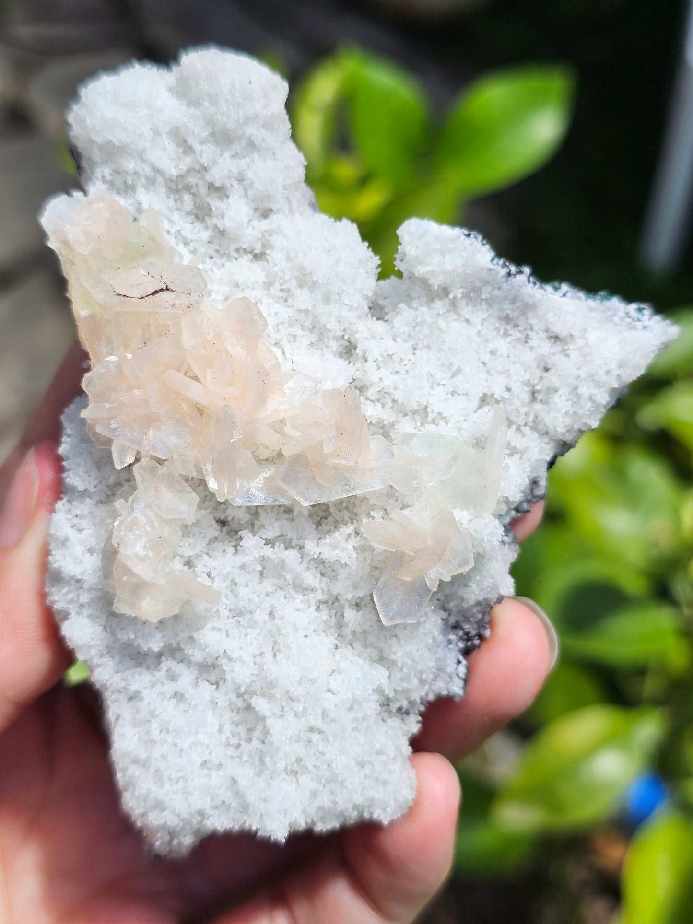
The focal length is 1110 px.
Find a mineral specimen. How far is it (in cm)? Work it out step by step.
Position in the image: (287, 454)
Opposite edges: (276, 76), (304, 825)
Size in the image = √((304 - 276)² + (825 - 76)²) = 750 px
Real size ≈ 11.7 cm
Distance from the camera = focal length × real size / size in the image = 1110 × 11.7 / 750 = 17.3 cm
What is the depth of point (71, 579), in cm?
17.4
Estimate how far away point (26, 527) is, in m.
0.181
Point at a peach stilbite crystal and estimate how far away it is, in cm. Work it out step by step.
Position in the image: (193, 402)
Opposite edges: (86, 199), (249, 502)
Size in the image = √((249 - 86)² + (502 - 199)²) = 344 px
Real size ≈ 5.2 cm
Distance from the camera = focal length × real size / size in the image = 1110 × 5.2 / 344 = 16.8 cm
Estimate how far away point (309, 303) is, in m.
0.175
